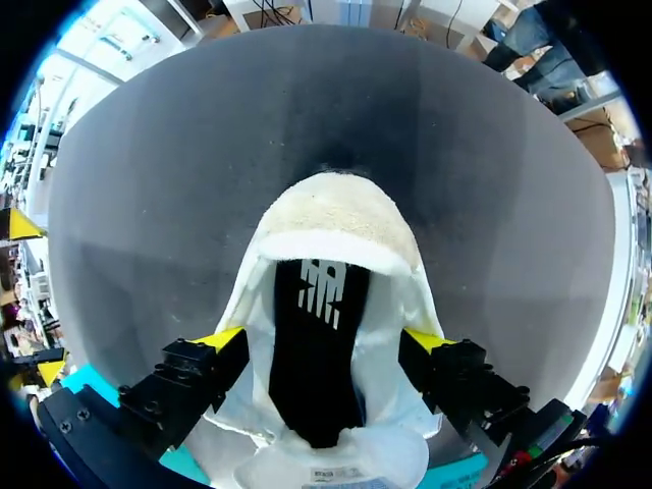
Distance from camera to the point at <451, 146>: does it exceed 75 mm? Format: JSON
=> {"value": true}
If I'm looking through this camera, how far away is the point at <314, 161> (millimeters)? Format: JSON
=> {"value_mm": 166}
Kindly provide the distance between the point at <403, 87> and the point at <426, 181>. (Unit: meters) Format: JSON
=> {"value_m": 0.099}
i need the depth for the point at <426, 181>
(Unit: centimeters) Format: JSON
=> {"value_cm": 16.2}
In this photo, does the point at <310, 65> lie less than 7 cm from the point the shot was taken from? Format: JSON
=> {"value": false}
